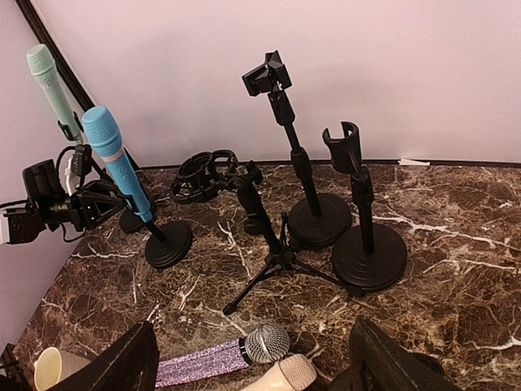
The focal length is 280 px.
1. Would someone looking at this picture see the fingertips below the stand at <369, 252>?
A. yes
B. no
A.
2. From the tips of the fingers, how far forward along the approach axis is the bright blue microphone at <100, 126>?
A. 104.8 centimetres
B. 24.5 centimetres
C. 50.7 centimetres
B.
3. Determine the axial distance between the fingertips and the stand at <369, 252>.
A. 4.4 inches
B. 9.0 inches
B.
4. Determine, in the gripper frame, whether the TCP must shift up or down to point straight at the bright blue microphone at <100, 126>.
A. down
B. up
B.
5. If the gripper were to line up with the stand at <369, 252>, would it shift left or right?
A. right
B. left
A.
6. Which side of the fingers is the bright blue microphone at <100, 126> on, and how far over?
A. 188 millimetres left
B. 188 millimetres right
A.
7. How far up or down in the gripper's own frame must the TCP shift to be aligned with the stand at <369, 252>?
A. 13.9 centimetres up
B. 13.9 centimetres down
B.
